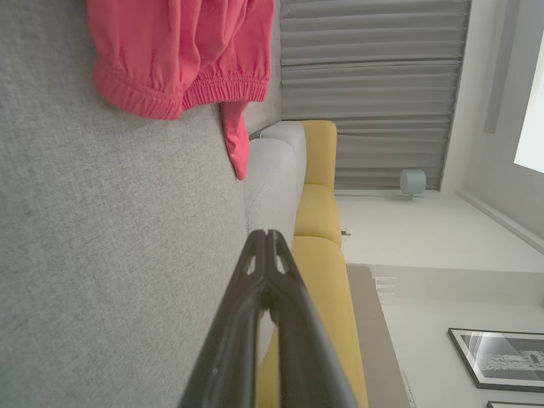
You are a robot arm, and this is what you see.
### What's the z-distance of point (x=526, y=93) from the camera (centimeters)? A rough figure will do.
It's roughly 260cm from the lens.

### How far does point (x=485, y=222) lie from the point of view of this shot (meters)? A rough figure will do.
It's 2.73m away.

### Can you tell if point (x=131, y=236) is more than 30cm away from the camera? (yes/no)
No.

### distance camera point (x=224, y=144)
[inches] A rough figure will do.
Roughly 12in from the viewpoint.

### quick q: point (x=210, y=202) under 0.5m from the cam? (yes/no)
Yes.

